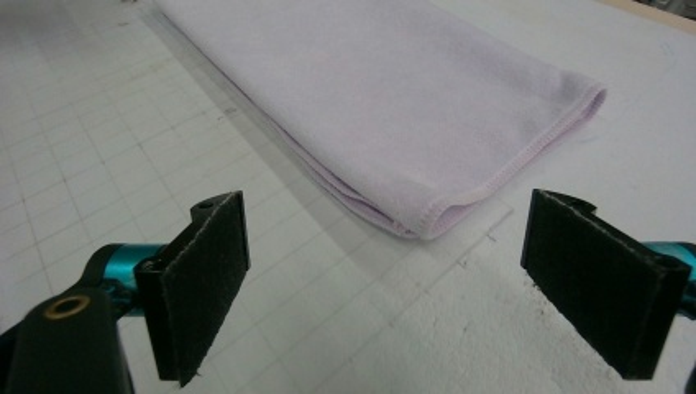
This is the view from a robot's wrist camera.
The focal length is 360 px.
Prompt: between the towel seen at (386,91) and pixel (370,206) which is further from camera
Response: the towel seen at (386,91)

Prompt: How far does pixel (463,342) lie from the point of view of this shot?
Response: 6.0in

Prompt: what is distance of pixel (141,217) to the camera
Response: 7.9in

Prompt: What depth does the camera see pixel (120,153) at?
Response: 9.2in

Prompt: Pixel (64,370) — depth?
Response: 1.8in

Prompt: What depth would a depth sensor at the camera report for pixel (345,222)?
Response: 7.6in

